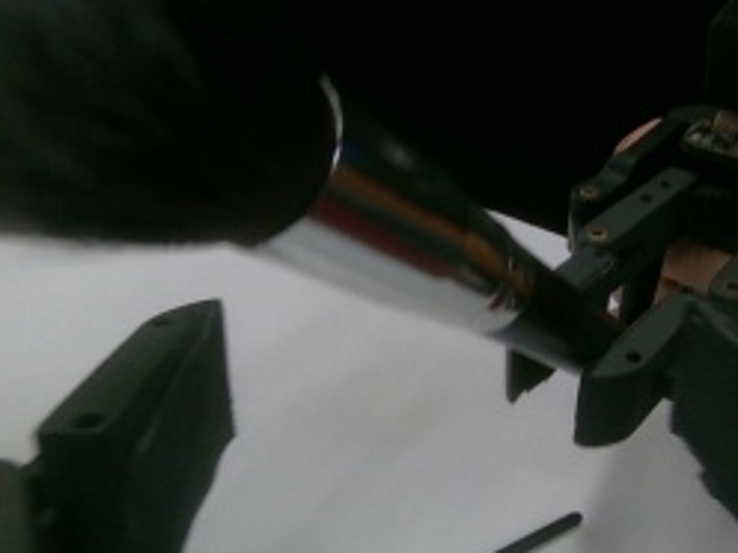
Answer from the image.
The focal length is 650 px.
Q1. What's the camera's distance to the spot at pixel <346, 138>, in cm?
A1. Along the camera's viewing axis, the spot at pixel <346, 138> is 5.1 cm out.

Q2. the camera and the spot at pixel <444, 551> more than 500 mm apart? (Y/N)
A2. N.

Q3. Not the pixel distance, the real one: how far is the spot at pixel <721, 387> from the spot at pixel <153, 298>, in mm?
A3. Between the spot at pixel <721, 387> and the spot at pixel <153, 298>, the distance is 324 mm.

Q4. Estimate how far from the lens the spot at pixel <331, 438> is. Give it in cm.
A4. The spot at pixel <331, 438> has a depth from the camera of 29.4 cm.

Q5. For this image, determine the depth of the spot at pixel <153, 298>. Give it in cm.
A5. Seen from the camera, the spot at pixel <153, 298> lies at a depth of 37.0 cm.

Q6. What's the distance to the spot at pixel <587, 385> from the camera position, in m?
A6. The spot at pixel <587, 385> has a depth from the camera of 0.113 m.

